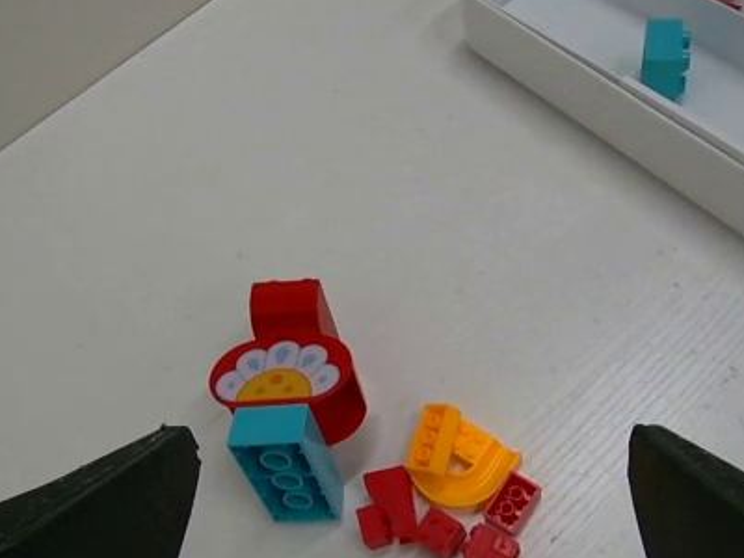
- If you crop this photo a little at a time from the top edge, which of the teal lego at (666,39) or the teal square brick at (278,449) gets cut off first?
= the teal lego
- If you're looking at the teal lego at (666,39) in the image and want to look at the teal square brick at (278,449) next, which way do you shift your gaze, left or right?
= left
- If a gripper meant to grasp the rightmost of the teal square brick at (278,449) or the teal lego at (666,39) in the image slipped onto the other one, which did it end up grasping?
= the teal square brick
